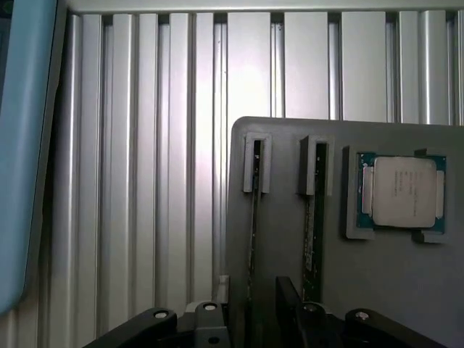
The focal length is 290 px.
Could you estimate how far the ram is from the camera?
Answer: 6.9 in
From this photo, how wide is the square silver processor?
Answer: 1.5 in
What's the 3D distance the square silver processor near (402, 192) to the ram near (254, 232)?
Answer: 3.7 in
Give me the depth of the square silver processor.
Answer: 6.7 in
